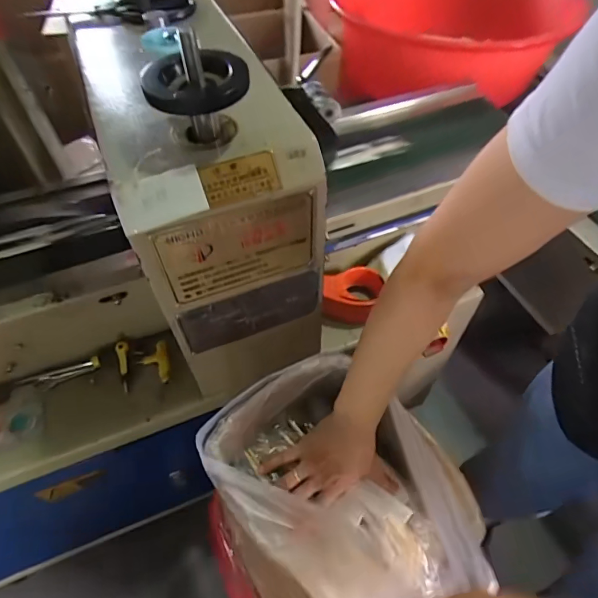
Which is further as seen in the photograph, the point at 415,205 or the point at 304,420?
the point at 415,205

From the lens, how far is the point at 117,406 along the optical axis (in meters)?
0.683

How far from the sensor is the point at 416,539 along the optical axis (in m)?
0.514

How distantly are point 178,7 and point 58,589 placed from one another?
1245 millimetres

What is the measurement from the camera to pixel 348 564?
443 millimetres

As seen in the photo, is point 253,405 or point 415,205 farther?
point 415,205

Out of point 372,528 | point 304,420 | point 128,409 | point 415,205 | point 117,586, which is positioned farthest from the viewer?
point 117,586

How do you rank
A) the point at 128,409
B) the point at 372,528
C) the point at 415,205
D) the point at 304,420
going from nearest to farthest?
the point at 372,528
the point at 304,420
the point at 128,409
the point at 415,205

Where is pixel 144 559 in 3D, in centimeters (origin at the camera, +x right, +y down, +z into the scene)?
(-38.3, 64.7, 105.8)

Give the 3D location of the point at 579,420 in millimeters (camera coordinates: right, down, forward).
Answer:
(300, 130, 455)

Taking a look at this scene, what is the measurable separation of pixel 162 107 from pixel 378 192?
1.530 feet

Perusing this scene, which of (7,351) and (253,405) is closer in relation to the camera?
(253,405)

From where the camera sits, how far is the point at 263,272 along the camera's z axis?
50.4 cm

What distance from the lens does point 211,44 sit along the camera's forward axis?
0.621m

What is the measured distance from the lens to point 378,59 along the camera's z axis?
3.455 ft

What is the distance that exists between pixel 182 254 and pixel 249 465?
0.309m

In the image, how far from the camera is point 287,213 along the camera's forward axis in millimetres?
451

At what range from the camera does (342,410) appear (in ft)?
1.595

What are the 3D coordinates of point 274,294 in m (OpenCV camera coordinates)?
(-0.031, -0.006, 0.550)

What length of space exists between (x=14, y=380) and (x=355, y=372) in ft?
1.869

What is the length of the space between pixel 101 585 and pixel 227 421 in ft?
2.771

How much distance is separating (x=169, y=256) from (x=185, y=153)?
10.3 cm

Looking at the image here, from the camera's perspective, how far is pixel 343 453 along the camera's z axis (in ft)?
1.686
